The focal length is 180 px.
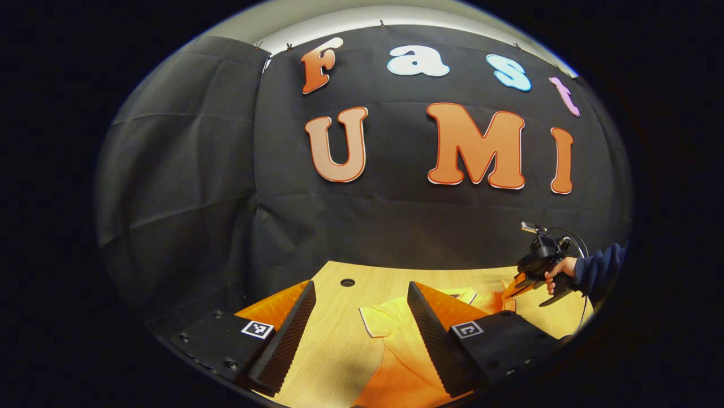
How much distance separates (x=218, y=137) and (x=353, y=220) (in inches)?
20.23

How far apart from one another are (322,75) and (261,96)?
259 mm

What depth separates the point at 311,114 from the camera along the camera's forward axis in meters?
0.46

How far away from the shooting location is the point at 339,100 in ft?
1.40

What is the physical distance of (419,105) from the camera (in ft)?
1.25

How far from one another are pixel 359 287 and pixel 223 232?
1.522ft

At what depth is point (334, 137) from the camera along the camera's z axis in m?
0.46

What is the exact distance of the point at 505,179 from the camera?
0.37 meters

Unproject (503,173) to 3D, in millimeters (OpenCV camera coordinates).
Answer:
(374, -102, 365)

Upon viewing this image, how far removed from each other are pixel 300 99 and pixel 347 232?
497mm

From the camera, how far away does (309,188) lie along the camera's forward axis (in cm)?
51.4

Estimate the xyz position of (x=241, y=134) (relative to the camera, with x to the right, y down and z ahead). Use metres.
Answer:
(-0.409, -0.282, 0.464)

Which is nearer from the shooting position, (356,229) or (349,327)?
(349,327)

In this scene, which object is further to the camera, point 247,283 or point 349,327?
point 247,283

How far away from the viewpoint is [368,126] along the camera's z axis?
43.0cm

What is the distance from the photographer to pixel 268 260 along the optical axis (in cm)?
60.5

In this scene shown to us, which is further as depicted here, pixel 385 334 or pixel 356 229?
pixel 356 229

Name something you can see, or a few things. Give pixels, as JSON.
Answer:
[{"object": "dark cloth wall", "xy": [186, 187]}]
